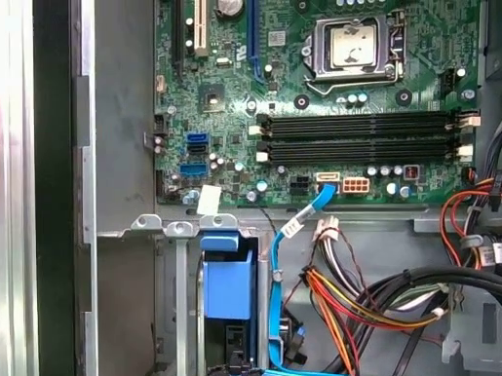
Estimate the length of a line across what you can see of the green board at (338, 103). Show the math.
Physical span ≈ 24.7 cm
Endpoints: (155, 103), (476, 103)
Apparent span = 476 - 155 = 321 px
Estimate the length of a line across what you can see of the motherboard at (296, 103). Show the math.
Physical span ≈ 24.8 cm
Endpoints: (155, 103), (477, 103)
Apparent span = 477 - 155 = 322 px
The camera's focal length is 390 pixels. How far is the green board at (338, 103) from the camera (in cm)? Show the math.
Distance from the camera = focal length × physical span / apparent span = 390 × 24.7 / 321 = 30.0 cm
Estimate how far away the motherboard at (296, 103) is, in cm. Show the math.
Distance from the camera = focal length × physical span / apparent span = 390 × 24.8 / 322 = 30.0 cm
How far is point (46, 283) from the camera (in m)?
0.177
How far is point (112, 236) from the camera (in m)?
0.199
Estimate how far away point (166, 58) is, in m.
0.325
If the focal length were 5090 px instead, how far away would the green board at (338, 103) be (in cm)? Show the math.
Distance from the camera = focal length × physical span / apparent span = 5090 × 24.7 / 321 = 391.7 cm
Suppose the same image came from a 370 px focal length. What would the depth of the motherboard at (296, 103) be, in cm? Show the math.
Distance from the camera = focal length × physical span / apparent span = 370 × 24.8 / 322 = 28.5 cm
